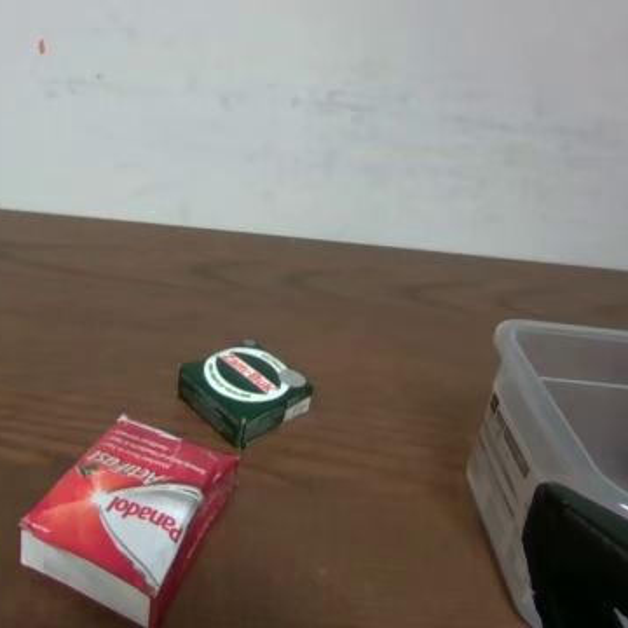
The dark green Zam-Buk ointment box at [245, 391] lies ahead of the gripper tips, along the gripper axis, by twenty-two centimetres.
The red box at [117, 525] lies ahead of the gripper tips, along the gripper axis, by eleven centimetres.
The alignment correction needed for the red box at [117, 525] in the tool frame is five centimetres left and twelve centimetres down.
